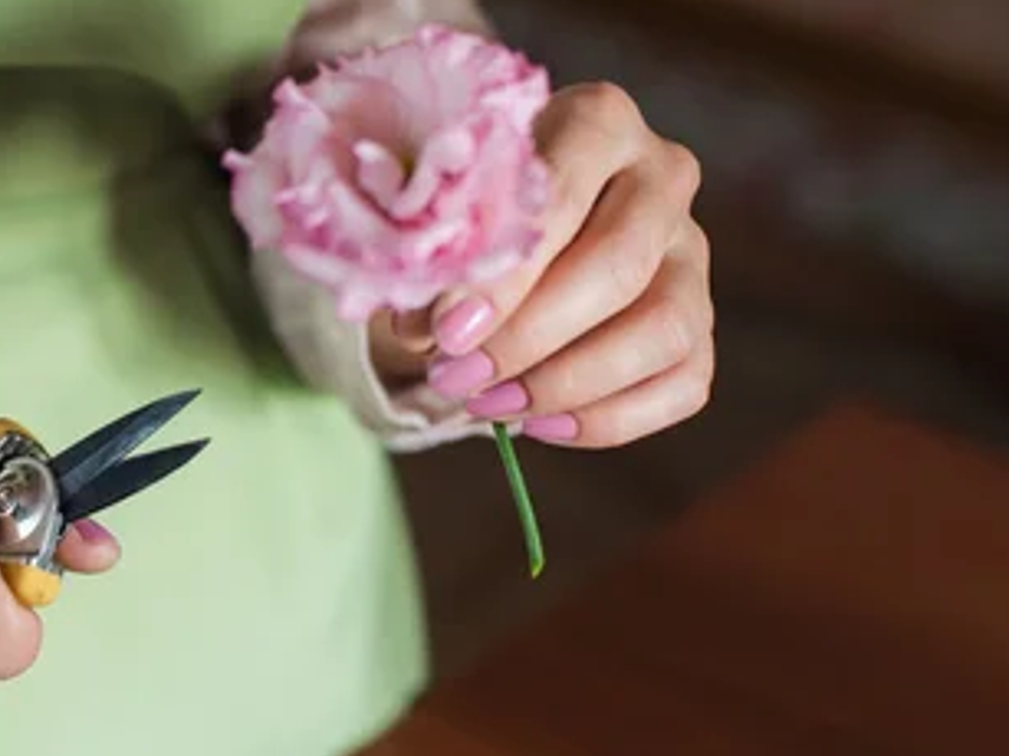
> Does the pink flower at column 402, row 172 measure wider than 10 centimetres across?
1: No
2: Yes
1
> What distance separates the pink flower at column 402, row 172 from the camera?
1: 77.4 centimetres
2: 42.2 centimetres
1
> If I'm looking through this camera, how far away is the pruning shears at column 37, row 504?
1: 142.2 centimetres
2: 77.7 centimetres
2
